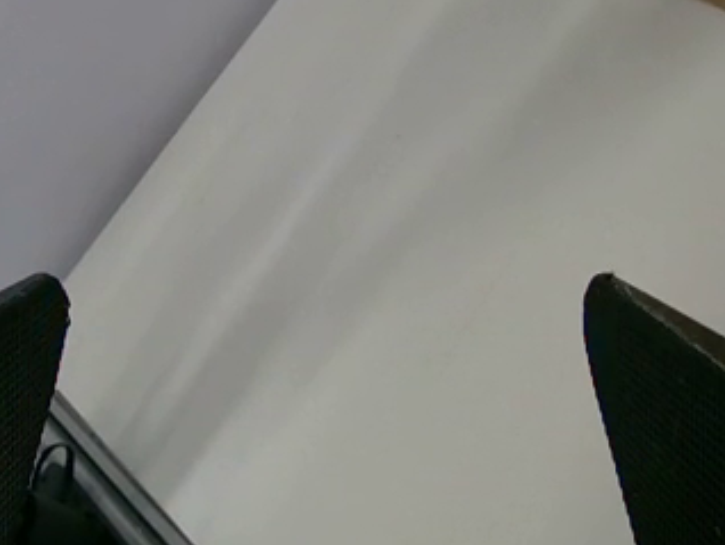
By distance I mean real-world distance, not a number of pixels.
How far would I have to move to get from pixel column 331, row 156 to pixel column 46, row 85 in a straight line?

0.320 m

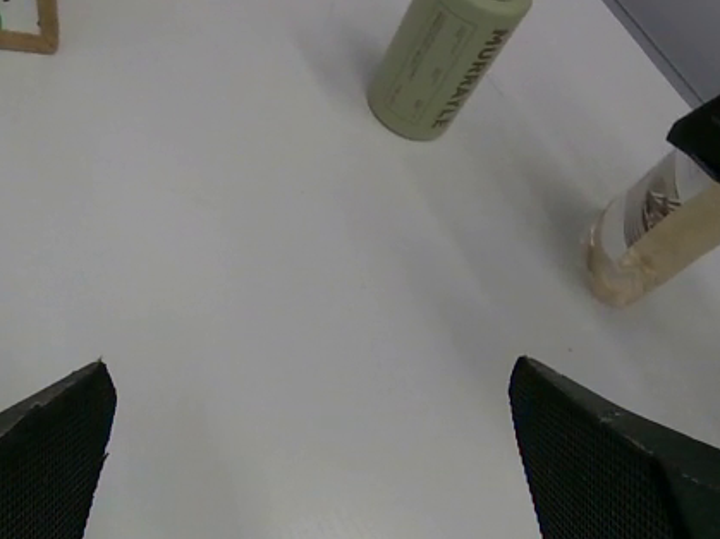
How far would I have to move to get from pixel column 555, row 496 to pixel column 117, row 167 in a straight line?

0.350 m

